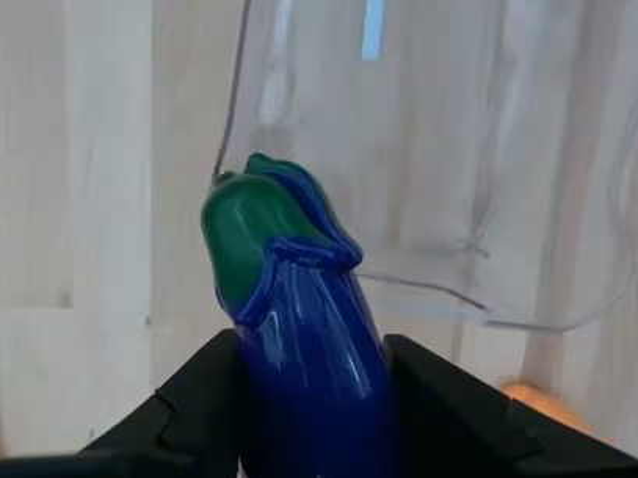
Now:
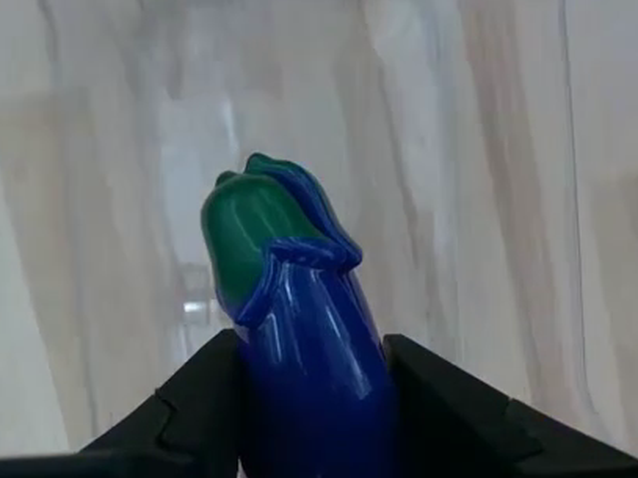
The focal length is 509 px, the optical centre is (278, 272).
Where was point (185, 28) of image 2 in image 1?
out of view
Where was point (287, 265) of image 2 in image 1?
moved
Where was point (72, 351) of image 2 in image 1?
[179, 98]
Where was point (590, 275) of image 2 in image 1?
[626, 163]
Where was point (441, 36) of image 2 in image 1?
out of view
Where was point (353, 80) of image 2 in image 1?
out of view
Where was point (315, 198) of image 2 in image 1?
on the gripper
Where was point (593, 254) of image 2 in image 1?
[635, 147]
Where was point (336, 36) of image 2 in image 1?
out of view
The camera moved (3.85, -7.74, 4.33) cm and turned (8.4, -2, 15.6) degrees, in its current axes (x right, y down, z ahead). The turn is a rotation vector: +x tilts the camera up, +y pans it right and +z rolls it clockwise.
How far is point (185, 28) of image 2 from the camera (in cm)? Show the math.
Same point in image 1: out of view, so can't triangulate
Estimated depth ~ 24.4 cm
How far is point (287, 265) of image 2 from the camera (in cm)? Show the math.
Same point in image 1: it moved, so can't triangulate
Estimated depth ~ 9.3 cm
